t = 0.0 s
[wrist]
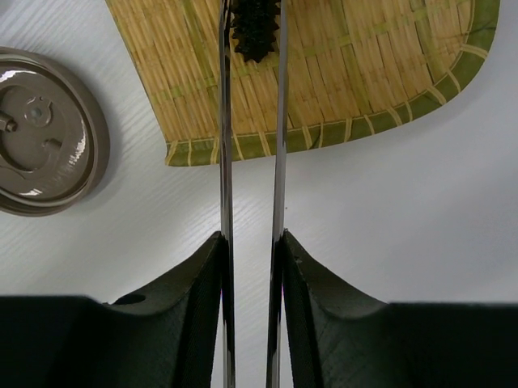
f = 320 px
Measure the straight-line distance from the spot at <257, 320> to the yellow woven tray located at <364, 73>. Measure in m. Roughly 0.215 m.
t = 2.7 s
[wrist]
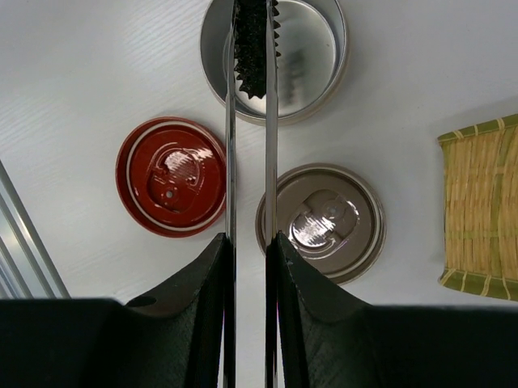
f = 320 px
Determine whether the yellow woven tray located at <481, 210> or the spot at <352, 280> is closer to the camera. The yellow woven tray located at <481, 210>.
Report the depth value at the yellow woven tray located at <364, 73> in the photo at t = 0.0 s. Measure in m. Roughly 0.199 m.
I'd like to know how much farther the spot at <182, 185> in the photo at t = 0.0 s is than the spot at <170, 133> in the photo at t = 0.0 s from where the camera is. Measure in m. Roughly 0.039 m.
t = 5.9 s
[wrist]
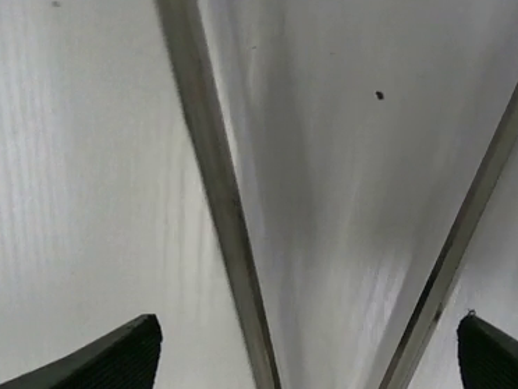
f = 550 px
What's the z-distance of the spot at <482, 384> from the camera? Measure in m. Roughly 0.121 m.
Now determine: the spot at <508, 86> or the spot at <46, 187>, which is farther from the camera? The spot at <46, 187>.
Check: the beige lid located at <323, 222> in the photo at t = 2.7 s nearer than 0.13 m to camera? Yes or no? No.
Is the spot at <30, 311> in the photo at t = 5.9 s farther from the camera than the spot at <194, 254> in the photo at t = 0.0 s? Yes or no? Yes.
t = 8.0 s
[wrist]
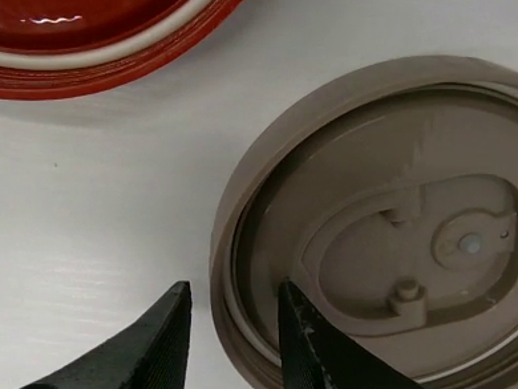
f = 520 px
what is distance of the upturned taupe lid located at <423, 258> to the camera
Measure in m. Roughly 0.156 m.
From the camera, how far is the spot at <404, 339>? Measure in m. Roughly 0.165 m.
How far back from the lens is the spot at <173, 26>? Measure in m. Roughly 0.112 m.
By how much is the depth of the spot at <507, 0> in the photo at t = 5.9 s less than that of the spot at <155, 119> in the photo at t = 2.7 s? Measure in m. 0.158 m.
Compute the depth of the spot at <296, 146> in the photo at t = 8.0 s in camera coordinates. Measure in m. Roughly 0.133 m.
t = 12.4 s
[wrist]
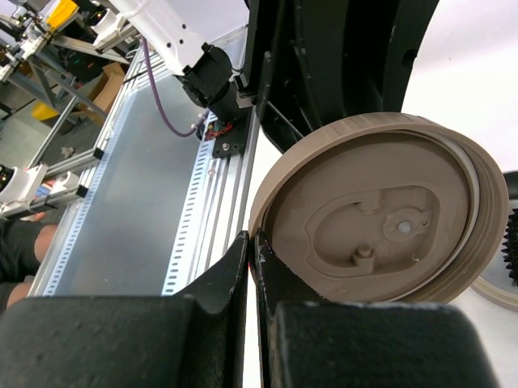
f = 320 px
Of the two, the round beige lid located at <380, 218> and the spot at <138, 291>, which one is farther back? The spot at <138, 291>.
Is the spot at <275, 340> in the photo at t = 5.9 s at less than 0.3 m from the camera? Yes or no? Yes.
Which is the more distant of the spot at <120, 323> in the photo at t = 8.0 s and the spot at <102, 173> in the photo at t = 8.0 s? The spot at <120, 323> in the photo at t = 8.0 s.
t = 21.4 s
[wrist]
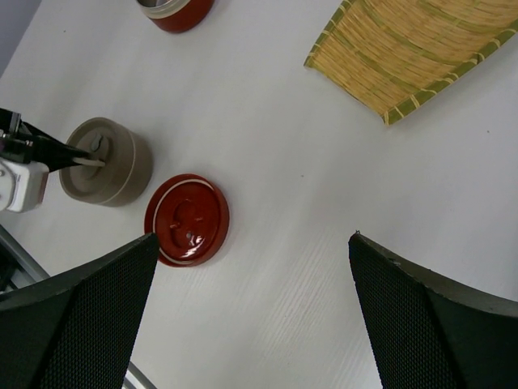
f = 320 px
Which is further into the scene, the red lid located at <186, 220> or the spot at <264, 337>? The red lid located at <186, 220>.
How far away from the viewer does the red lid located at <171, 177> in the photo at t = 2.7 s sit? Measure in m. Roughly 0.315 m.
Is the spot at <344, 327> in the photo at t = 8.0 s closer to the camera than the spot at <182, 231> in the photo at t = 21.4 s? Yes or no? Yes.
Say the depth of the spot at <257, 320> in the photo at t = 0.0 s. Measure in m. Roughly 0.279 m.
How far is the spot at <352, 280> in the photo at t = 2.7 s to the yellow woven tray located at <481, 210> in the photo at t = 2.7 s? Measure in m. Roughly 0.122 m.
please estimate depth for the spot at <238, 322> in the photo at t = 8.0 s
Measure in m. Roughly 0.153 m.
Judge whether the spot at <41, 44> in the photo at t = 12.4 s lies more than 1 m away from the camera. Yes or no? Yes.
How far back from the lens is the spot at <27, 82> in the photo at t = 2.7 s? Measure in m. Roughly 0.329 m.
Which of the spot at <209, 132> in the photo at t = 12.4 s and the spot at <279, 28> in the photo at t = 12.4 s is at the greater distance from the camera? The spot at <209, 132> in the photo at t = 12.4 s.
